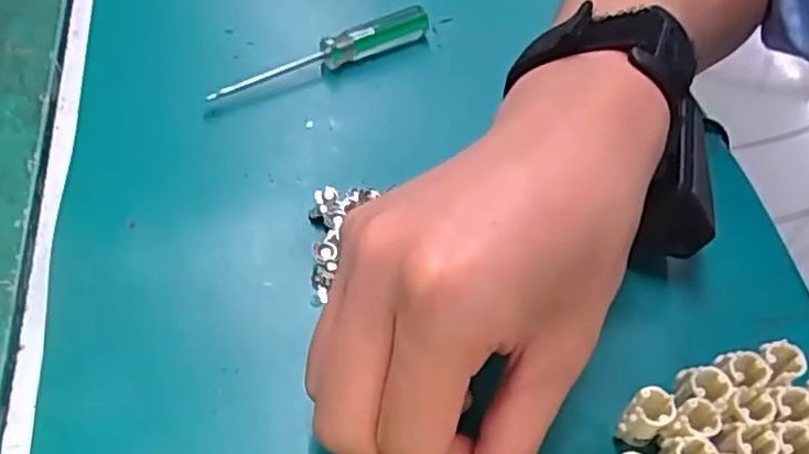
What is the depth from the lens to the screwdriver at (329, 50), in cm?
32.7
